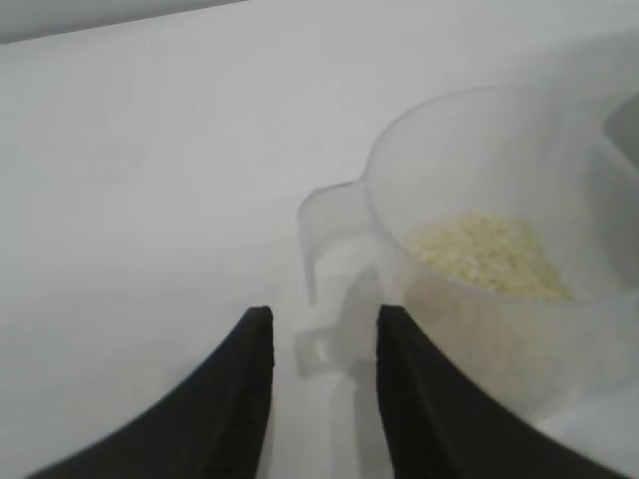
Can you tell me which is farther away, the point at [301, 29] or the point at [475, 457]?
point at [301, 29]
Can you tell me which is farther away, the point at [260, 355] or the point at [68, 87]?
point at [68, 87]
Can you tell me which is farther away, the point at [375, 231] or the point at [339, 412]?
point at [375, 231]
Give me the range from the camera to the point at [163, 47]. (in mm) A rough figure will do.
322
